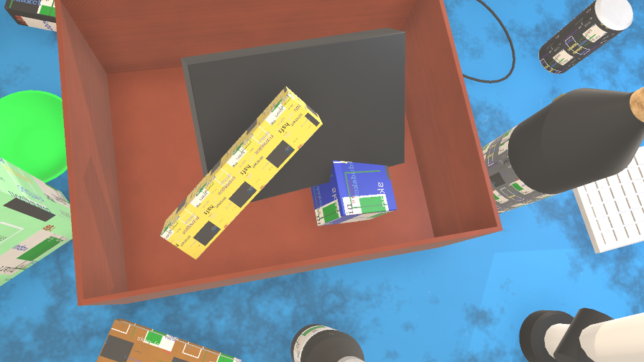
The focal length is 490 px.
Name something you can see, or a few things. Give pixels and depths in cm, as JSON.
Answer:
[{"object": "bowl", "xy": [33, 133], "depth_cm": 60.7}, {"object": "can", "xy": [585, 34], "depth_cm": 64.7}, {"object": "box", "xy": [241, 173], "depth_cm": 47.9}]

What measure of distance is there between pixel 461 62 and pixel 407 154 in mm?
174

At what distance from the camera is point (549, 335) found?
0.603m

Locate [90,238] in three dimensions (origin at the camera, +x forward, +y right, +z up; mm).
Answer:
(464, -220, -54)

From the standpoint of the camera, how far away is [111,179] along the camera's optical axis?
0.583 meters

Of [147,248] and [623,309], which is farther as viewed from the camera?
[623,309]

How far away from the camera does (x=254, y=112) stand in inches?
19.90

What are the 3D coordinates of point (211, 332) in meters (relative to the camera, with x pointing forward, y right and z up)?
(0.588, -0.132, -0.181)

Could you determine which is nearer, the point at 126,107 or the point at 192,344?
the point at 192,344

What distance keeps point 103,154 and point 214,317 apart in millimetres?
232

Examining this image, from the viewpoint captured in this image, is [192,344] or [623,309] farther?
[623,309]

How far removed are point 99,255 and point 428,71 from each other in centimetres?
42.2

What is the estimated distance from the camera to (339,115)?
54.8cm

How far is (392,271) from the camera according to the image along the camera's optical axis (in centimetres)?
63.7

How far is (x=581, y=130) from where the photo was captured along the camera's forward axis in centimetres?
43.1

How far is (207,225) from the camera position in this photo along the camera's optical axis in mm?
495

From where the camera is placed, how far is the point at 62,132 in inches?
24.12

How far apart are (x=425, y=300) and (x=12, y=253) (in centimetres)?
47.8
